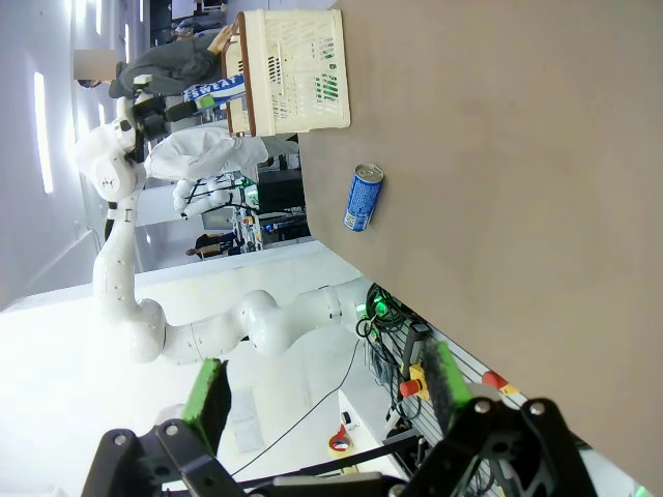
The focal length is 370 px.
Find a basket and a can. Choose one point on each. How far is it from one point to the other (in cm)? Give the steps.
Basket: pixel (288, 56), depth ≈ 63.3 cm
Can: pixel (367, 181), depth ≈ 62.8 cm
Gap in the image plane ≈ 28.8 cm
Depth gap = 63.3 − 62.8 = 0.5 cm
Total distance = √(gap in the image plane² + depth gap²) = √(28.8² + 0.5²) = 28.8 cm
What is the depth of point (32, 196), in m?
2.147
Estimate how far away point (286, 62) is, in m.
0.638
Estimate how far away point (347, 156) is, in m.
0.777
